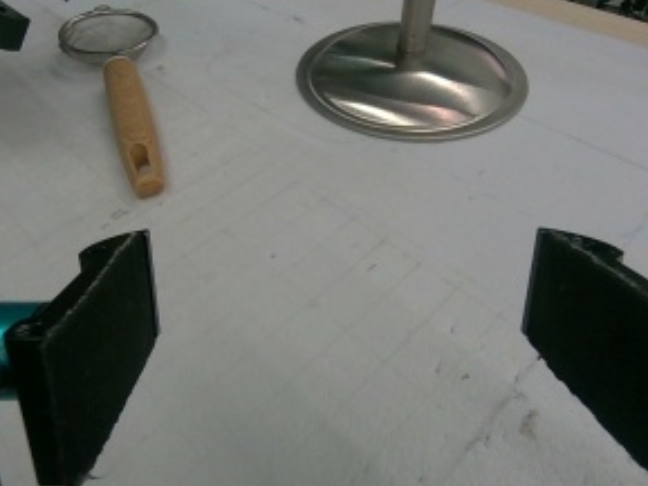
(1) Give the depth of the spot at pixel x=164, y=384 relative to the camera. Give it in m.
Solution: 0.179
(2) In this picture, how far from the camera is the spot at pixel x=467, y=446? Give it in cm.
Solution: 16.7
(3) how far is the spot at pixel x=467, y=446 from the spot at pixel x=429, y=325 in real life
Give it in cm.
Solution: 4.7
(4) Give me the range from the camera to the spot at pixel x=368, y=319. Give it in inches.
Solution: 7.8
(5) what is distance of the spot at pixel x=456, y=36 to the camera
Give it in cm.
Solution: 34.3
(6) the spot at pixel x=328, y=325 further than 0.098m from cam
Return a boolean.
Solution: true
